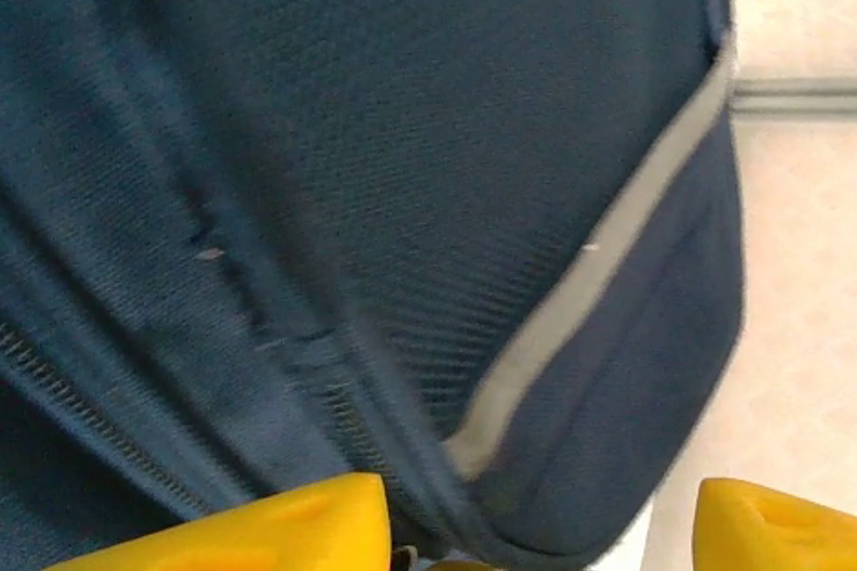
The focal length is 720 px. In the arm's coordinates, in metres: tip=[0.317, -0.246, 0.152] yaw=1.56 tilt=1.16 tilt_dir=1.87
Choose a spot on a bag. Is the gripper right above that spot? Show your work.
Bag: pixel (345, 176)
Spot straight below the gripper: (343, 461)
Error right in the picture ≈ 0.006 m
Error up in the picture ≈ 0.043 m
Picture right, in the arm's axes = (cos(yaw), sin(yaw)) = (cos(1.56), sin(1.56)) = (0.011, 1.000)
Picture up, in the arm's axes = (-sin(yaw), cos(yaw)) = (-1.000, 0.011)
Move = error right × picture right + error up × picture up = 0.006 × (0.011, 1.000) + 0.043 × (-1.000, 0.011) = (-0.043, 0.006) m
Target = tip + move = (0.317, -0.246) + (-0.043, 0.006) = (0.274, -0.240) m
Length of the move = √((-0.043)² + 0.006²) = 0.043 m
Lined up (within 0.02 m)? 0.043 ≥ 0.02, so no
